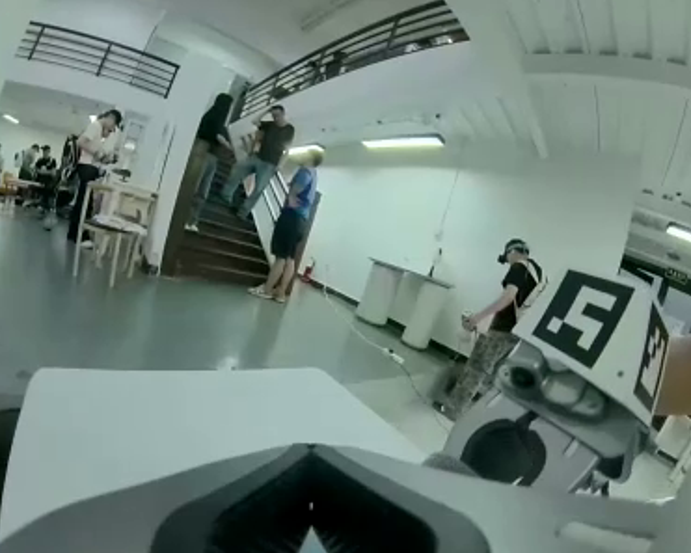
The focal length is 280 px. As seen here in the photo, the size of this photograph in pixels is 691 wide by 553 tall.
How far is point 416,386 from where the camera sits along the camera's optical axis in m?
1.891

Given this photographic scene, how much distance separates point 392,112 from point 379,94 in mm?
346

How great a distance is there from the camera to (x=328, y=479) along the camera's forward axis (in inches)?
3.19

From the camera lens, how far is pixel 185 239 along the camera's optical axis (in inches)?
102.76

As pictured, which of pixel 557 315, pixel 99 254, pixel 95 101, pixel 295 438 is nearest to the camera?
pixel 557 315

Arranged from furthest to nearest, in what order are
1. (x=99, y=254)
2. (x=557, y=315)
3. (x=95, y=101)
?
(x=95, y=101), (x=99, y=254), (x=557, y=315)

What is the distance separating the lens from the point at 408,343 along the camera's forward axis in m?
2.942

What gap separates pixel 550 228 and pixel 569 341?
3.167 metres

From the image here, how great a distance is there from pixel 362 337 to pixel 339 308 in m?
0.949

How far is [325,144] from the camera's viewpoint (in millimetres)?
4399

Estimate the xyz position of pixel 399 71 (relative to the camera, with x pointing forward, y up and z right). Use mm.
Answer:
(2688, 2168, 610)

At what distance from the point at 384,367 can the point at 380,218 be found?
2267mm

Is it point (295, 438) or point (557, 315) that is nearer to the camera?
point (557, 315)

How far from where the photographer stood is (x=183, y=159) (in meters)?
2.276

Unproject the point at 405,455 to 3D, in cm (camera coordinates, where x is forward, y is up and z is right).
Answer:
(45.0, -32.0, 11.5)

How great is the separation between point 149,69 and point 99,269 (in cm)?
494.9

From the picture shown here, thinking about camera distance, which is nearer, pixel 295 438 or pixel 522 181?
pixel 295 438

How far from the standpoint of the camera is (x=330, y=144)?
14.292 ft

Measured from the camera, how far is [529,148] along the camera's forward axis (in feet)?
9.158

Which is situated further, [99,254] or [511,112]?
[511,112]

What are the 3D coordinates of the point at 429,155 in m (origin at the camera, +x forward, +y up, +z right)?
(3.506, 1.557, 1.087)

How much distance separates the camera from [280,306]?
267.7cm

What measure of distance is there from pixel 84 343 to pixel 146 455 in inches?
46.15
